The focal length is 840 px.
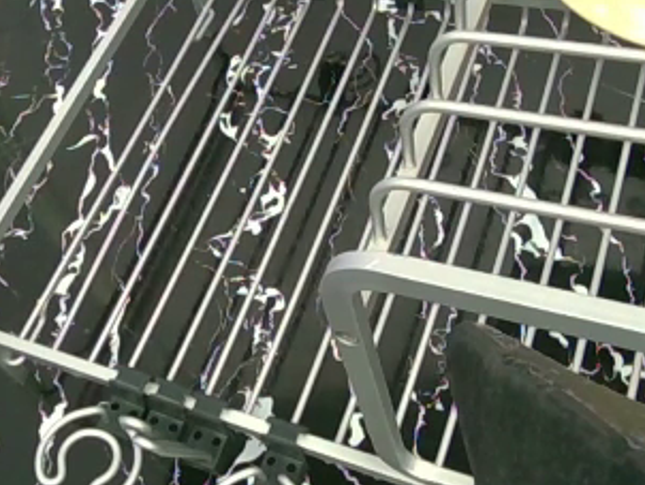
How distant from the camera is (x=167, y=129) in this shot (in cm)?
56.1

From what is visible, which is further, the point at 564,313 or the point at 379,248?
the point at 379,248

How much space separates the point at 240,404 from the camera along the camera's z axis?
0.46 m

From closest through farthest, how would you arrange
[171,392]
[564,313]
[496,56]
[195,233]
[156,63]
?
[564,313]
[171,392]
[195,233]
[496,56]
[156,63]

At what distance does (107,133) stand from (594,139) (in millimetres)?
323

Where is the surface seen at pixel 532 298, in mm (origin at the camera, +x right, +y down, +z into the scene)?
(50, 13, 208)

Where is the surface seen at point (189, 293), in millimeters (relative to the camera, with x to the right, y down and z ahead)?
(-82, 31, 504)

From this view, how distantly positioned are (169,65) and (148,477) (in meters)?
0.31

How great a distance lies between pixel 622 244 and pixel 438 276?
0.29 metres

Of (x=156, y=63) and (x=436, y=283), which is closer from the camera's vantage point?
(x=436, y=283)

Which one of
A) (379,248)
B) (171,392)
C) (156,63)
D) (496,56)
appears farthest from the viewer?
(156,63)

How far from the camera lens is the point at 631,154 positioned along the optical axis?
1.667 feet

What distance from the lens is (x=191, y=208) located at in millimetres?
538

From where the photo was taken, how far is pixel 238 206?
21.02 inches

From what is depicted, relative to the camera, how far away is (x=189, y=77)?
1.971ft

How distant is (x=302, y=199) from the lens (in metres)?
0.53

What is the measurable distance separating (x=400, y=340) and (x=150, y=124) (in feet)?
0.80

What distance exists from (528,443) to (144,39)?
22.43 inches

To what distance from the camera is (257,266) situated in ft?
1.66

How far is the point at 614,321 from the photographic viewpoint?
0.20m

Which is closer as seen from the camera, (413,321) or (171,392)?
(171,392)

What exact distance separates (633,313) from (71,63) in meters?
0.53

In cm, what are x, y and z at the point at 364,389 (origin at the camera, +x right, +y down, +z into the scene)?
(1.3, 4.9, 28.0)
